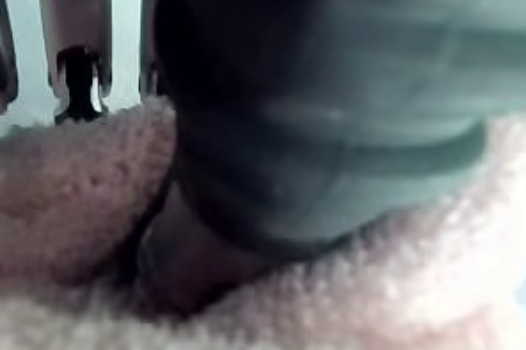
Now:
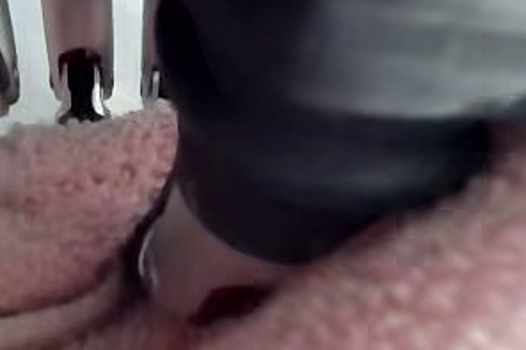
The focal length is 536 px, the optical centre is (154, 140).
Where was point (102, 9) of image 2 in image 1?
on the gripper
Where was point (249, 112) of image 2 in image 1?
on the gripper
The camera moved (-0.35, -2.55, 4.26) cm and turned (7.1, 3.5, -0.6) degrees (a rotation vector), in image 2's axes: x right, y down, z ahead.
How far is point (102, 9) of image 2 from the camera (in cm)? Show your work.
Match in image 1: it moves with the camera, so can't triangulate
Depth ≈ 13.2 cm
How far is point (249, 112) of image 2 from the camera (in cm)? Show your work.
Match in image 1: it moves with the camera, so can't triangulate
Depth ≈ 6.6 cm
